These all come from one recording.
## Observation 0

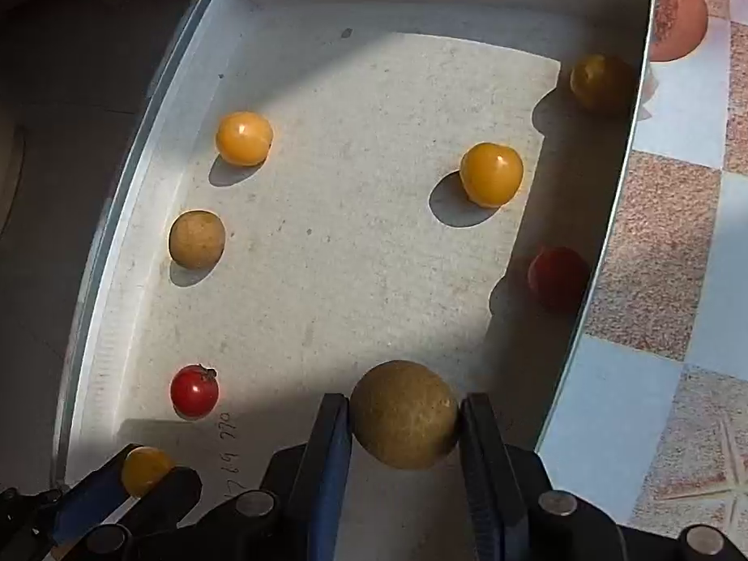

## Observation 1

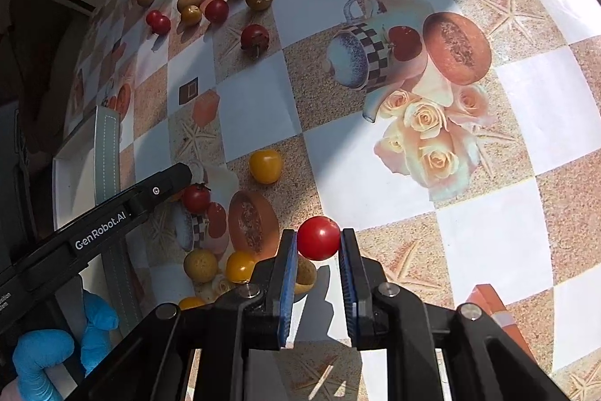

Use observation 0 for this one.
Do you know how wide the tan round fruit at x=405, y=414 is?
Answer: 2.5 cm
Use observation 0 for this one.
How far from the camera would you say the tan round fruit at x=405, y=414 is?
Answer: 10.8 cm
